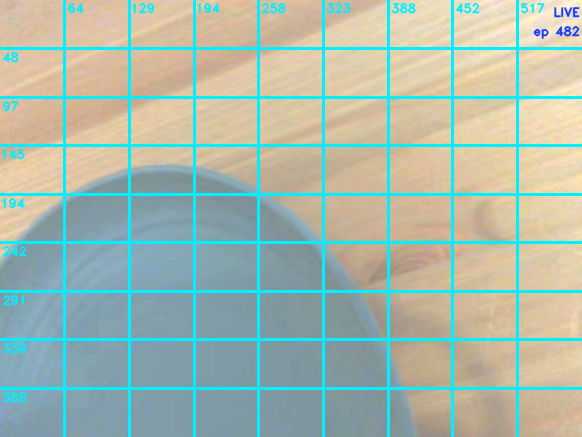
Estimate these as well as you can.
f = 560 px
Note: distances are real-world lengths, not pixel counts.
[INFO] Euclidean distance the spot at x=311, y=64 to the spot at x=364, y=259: 8.5 centimeters
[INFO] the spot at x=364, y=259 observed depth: 21.1 centimeters
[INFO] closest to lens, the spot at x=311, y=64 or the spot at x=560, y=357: The spot at x=560, y=357
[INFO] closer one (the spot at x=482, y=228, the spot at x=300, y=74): The spot at x=482, y=228
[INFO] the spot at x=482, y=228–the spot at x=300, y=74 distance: 9.6 centimeters
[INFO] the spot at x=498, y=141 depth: 20.5 centimeters
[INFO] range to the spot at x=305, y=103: 23.0 centimeters
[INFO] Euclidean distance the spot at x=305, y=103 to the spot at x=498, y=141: 7.7 centimeters
